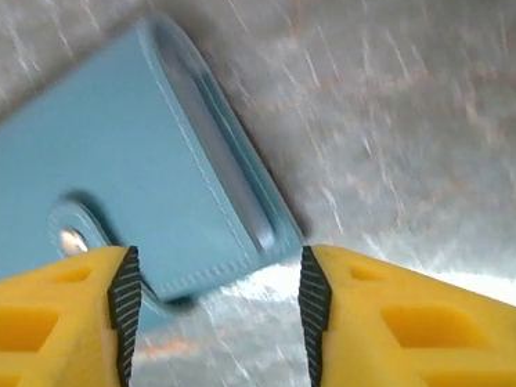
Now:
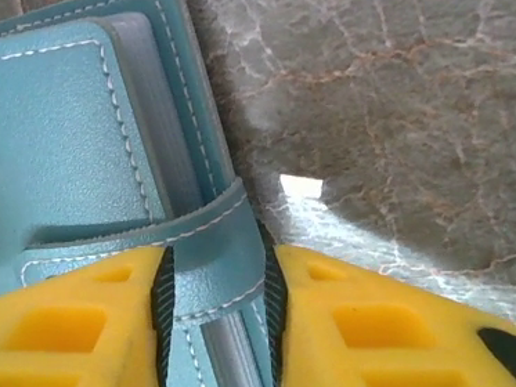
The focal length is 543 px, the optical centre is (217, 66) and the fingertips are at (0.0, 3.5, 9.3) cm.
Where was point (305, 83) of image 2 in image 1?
[270, 112]
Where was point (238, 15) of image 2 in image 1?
[230, 73]
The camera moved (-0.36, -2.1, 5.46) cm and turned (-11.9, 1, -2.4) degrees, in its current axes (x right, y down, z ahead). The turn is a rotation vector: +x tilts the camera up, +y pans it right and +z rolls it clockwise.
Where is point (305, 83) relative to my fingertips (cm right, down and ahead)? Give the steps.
Match in image 1: (270, 112)
Lens distortion: small
With the camera's turn undone = (270, 112) rotated by (11.9, -1, 2.4) degrees = (261, 1)
Shift in y = 1 − 83 = -82 px
Pixels from centre = 1 − 66 = -65 px
Depth = (focal length × move down − pixels from centre × move ahead) / shift = (543 × (-2.1) − (-65) × 5.46) / (-82) = (-1140.3 − (-354.9)) / (-82) = -785.4 / (-82) = 9.6 cm
Right of the camera = (x − centre x) × depth / focal length = (305 − 217) × 9.6 / 543 = 1.6 cm
Down from the camera = (y − centre y) × depth / focal length = (83 − 66) × 9.6 / 543 = 0.3 cm
Offset = (right, down, depth) − fingertips = (1.6, 0.3, 9.6) − (0.0, 3.5, 9.3) = (1.6, -3.2, 0.3) cm
Between the fingers? no
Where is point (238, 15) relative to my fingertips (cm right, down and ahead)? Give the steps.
Match in image 1: (230, 73)
Lens distortion: small
With the camera's turn undone = (230, 73) rotated by (11.9, -1, 2.4) degrees = (223, -41)
Shift in y = -41 − 15 = -56 px
Pixels from centre = -41 − 66 = -107 px
Depth = (focal length × move down − pixels from centre × move ahead) / shift = (543 × (-2.1) − (-107) × 5.46) / (-56) = (-1140.3 − (-584.22)) / (-56) = -556.08 / (-56) = 9.9 cm
Right of the camera = (x − centre x) × depth / focal length = (238 − 217) × 9.9 / 543 = 0.4 cm
Down from the camera = (y − centre y) × depth / focal length = (15 − 66) × 9.9 / 543 = -0.9 cm
Offset = (right, down, depth) − fingertips = (0.4, -0.9, 9.9) − (0.0, 3.5, 9.3) = (0.4, -4.4, 0.6) cm
Between the fingers? no
